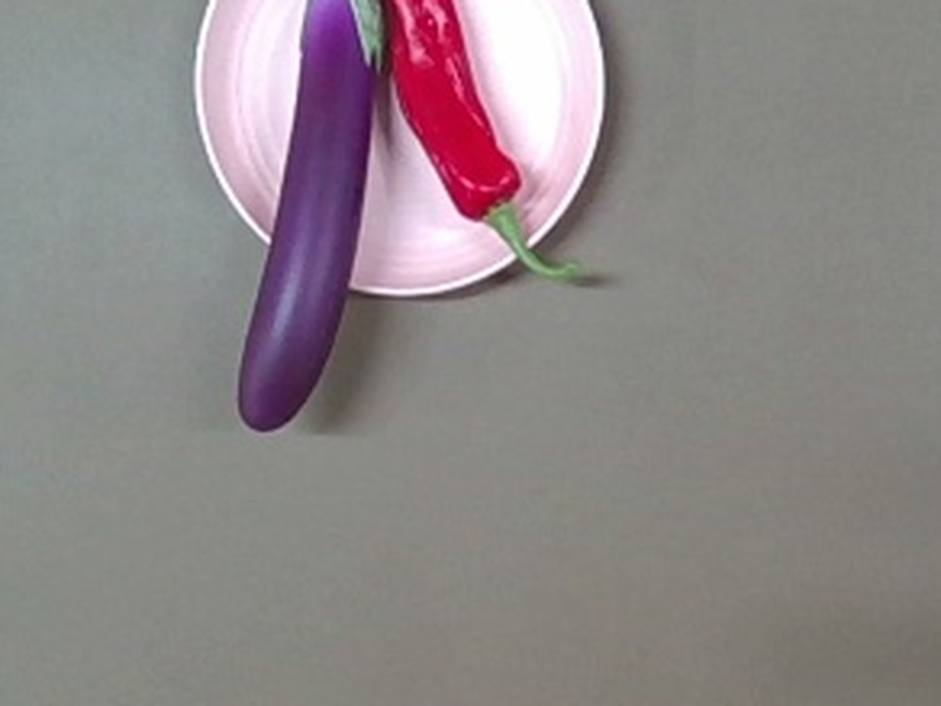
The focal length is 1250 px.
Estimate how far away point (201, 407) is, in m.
0.651
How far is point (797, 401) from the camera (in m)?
0.636
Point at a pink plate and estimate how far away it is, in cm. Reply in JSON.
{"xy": [530, 20], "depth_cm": 61.3}
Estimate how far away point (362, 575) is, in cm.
65.8
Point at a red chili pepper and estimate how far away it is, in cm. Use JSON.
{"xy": [430, 53], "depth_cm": 59.1}
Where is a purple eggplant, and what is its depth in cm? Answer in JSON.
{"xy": [314, 236], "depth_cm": 57.5}
